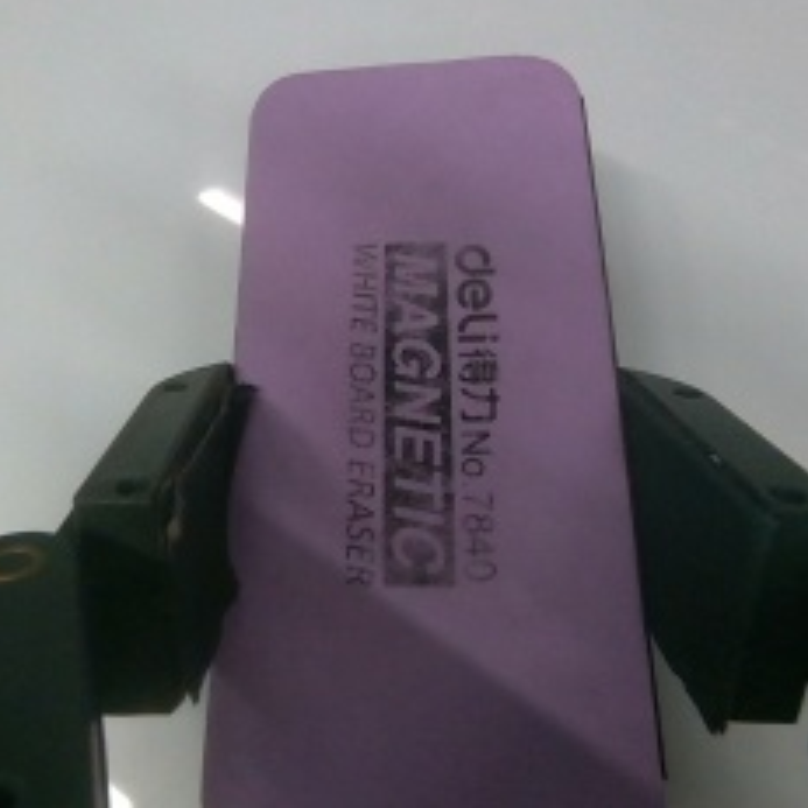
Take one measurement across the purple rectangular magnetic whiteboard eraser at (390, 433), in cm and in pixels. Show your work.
True size ≈ 4.1 cm
Edge pixels: (246, 433), (617, 433)
Size in pixels = 617 - 246 = 371 px
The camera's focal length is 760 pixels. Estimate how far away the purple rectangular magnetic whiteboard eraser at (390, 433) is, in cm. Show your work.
Depth = focal length * true size / size in pixels = 760 * 4.1 / 371 = 8.4 cm
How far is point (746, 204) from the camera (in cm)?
13.5
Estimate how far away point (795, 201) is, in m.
0.134
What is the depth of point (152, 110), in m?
0.157
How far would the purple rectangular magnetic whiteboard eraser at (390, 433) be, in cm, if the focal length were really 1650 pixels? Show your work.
Depth = focal length * true size / size in pixels = 1650 * 4.1 / 371 = 18.2 cm
